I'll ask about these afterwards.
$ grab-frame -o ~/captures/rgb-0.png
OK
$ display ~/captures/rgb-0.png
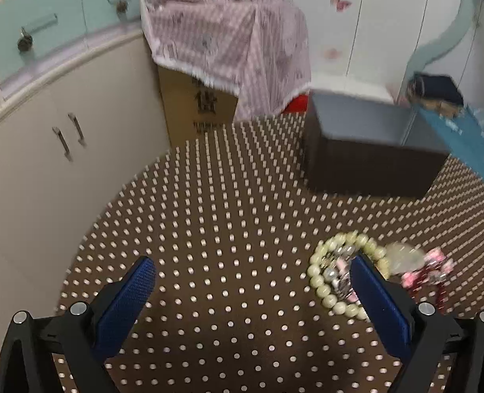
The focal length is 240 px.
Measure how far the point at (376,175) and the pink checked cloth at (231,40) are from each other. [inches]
approximately 27.3 inches
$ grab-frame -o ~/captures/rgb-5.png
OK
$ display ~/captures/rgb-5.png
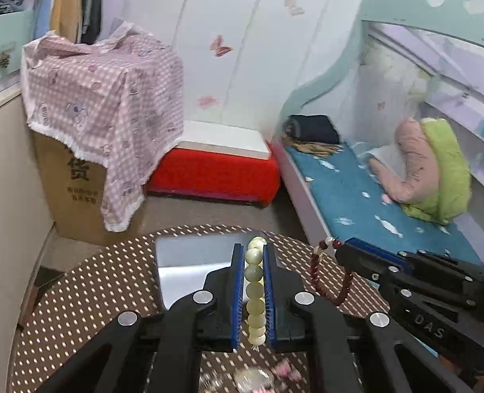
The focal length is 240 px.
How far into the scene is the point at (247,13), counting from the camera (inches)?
approximately 44.0 inches
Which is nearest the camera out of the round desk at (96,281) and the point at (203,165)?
the round desk at (96,281)
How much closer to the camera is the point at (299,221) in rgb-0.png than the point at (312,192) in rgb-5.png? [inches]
36.5 inches
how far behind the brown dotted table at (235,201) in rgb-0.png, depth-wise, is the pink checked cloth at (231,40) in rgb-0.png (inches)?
approximately 17.4 inches
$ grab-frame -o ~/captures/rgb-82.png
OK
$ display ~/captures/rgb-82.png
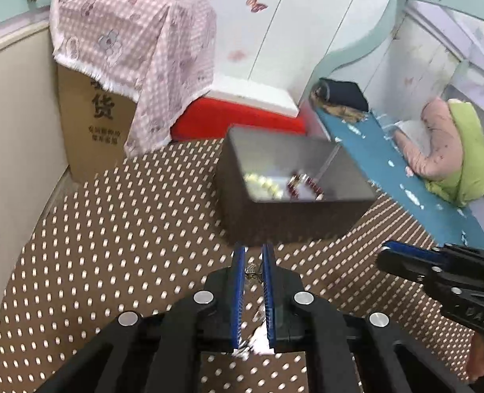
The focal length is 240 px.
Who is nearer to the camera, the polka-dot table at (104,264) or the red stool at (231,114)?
the polka-dot table
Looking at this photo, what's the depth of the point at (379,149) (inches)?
approximately 48.3 inches
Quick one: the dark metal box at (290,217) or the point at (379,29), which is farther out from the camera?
the point at (379,29)
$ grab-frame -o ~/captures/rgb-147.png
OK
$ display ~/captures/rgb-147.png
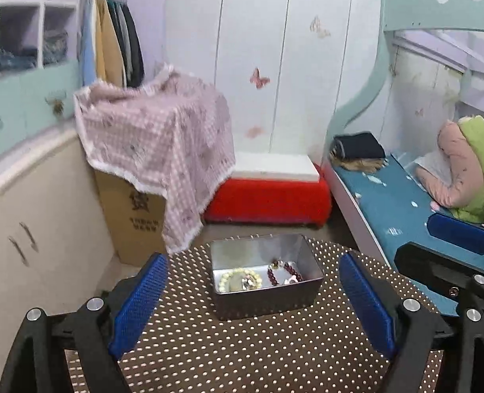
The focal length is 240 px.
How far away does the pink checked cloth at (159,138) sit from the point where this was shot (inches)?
approximately 31.8 inches
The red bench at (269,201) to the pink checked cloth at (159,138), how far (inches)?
approximately 32.5 inches
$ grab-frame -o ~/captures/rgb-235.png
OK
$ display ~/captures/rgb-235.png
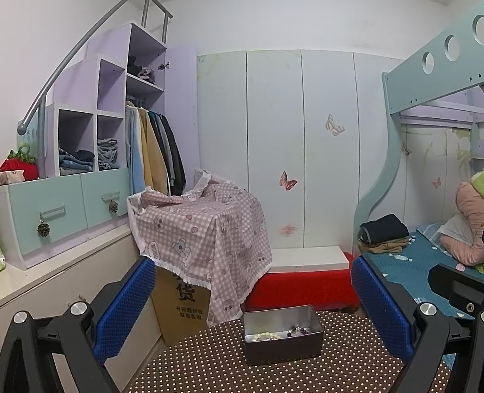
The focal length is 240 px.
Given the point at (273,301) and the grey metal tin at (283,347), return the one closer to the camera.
the grey metal tin at (283,347)
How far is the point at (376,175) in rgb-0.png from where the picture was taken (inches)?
approximately 8.1 inches
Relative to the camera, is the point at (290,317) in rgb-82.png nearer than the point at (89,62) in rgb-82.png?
yes
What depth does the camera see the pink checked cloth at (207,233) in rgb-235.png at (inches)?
approximately 40.1 inches
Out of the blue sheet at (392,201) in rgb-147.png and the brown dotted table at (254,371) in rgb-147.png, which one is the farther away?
the blue sheet
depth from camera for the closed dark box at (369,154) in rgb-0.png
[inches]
approximately 7.4 inches
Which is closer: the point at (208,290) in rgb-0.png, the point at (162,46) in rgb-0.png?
the point at (208,290) in rgb-0.png
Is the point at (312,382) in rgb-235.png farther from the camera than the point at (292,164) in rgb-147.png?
no
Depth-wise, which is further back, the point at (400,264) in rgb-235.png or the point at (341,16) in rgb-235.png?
the point at (341,16) in rgb-235.png
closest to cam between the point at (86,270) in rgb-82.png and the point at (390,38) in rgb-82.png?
the point at (86,270) in rgb-82.png
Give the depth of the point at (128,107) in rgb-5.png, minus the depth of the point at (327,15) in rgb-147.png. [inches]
-18.6 inches
